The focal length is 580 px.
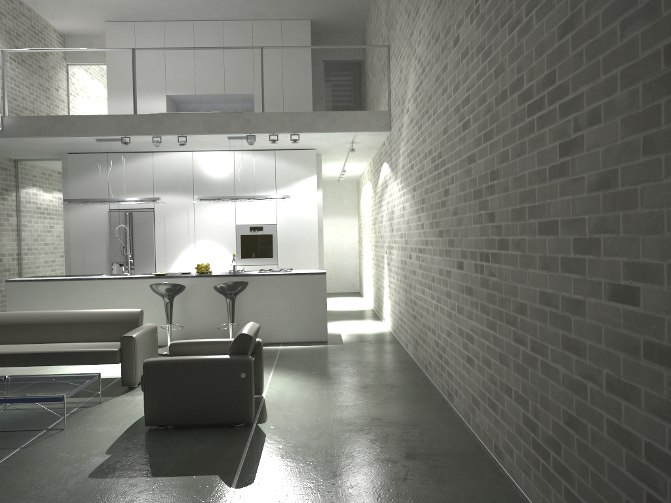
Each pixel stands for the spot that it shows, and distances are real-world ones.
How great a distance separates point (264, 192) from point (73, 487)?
694 cm

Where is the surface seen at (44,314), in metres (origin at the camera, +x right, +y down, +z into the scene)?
(-3.19, 0.69, 6.36)

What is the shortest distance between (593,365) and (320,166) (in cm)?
857

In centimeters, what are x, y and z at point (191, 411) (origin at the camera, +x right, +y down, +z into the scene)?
(-110, 122, 444)

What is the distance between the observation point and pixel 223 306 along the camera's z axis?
8059 millimetres

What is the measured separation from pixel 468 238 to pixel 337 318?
645 cm

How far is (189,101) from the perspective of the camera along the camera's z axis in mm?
12571

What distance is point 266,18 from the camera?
11.9 metres

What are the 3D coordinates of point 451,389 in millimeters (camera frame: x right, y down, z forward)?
(991, 1182, 4978)

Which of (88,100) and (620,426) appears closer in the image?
(620,426)

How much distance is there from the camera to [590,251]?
238 centimetres

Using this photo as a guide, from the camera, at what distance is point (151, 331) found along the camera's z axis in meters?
6.26

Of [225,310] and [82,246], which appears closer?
[225,310]

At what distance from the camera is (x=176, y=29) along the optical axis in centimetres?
1193

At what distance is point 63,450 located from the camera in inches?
159

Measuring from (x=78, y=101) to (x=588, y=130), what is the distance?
12653 millimetres

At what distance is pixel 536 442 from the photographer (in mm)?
3030

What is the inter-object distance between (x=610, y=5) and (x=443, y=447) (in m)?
2.89

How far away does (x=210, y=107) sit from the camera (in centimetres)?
1277

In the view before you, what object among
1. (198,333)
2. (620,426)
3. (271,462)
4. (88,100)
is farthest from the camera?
(88,100)

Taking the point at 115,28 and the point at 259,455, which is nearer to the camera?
the point at 259,455

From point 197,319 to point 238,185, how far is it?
9.19ft

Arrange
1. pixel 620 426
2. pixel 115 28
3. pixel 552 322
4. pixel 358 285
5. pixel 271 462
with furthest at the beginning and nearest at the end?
1. pixel 358 285
2. pixel 115 28
3. pixel 271 462
4. pixel 552 322
5. pixel 620 426
